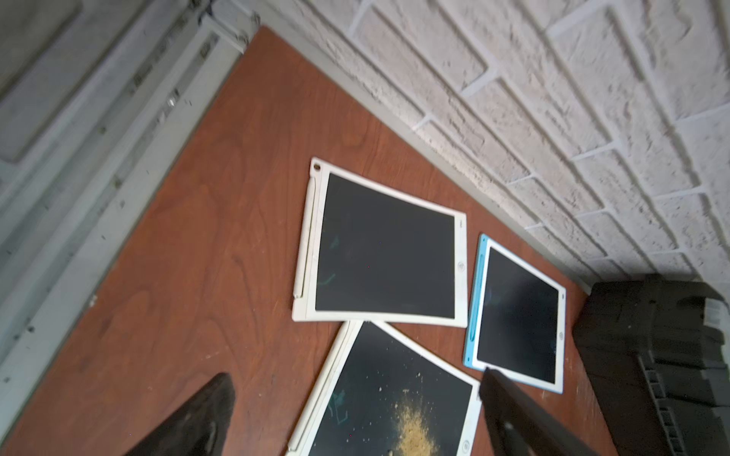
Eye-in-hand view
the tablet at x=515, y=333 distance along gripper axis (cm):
24.9
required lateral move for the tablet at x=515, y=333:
right
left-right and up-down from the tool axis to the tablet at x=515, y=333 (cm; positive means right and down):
26.2, 24.2
